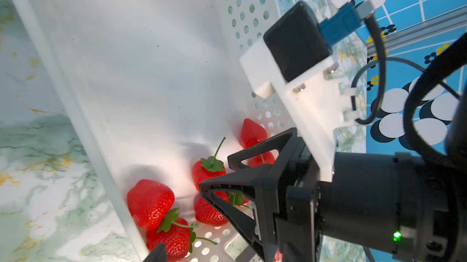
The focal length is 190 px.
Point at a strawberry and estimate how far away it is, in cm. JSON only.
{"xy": [150, 198], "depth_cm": 18.1}
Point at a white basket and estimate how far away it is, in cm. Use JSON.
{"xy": [141, 54], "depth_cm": 19.6}
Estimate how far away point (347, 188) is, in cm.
11.3
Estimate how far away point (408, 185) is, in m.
0.101
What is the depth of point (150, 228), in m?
0.175
